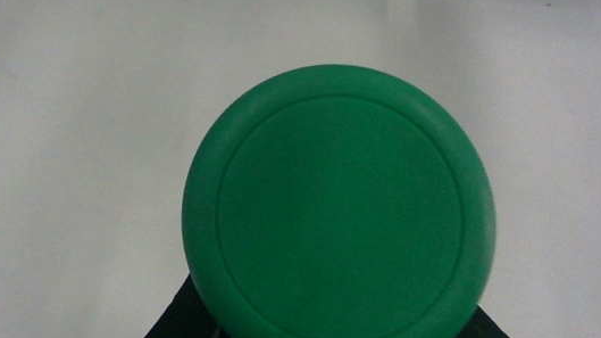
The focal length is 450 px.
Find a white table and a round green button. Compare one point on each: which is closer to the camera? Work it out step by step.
White table: pixel (66, 123), depth ≈ 31.4 cm
Round green button: pixel (336, 221), depth ≈ 6.2 cm
Depths: 6.2 < 31.4
Closer to the camera: round green button
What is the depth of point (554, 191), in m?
0.305
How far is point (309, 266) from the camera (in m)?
0.060
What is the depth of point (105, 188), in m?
0.288
